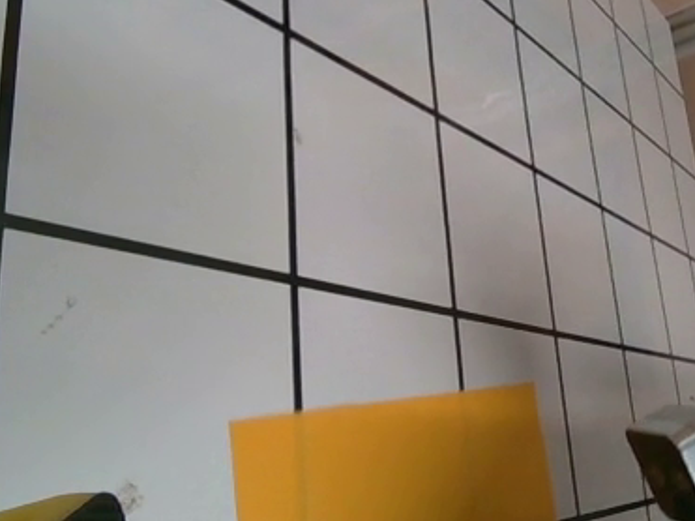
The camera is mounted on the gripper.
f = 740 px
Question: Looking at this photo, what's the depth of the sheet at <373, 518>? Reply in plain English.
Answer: In camera coordinates, the sheet at <373, 518> has a depth of 10.5 in.

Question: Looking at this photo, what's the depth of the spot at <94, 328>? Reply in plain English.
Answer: In camera coordinates, the spot at <94, 328> has a depth of 8.1 in.

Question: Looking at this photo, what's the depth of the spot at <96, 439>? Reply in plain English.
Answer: In camera coordinates, the spot at <96, 439> has a depth of 7.8 in.

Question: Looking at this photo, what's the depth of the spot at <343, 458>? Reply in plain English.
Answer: In camera coordinates, the spot at <343, 458> has a depth of 10.3 in.

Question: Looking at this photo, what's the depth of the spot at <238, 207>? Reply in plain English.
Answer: In camera coordinates, the spot at <238, 207> has a depth of 10.0 in.

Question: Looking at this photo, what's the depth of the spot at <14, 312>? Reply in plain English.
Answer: In camera coordinates, the spot at <14, 312> has a depth of 7.5 in.

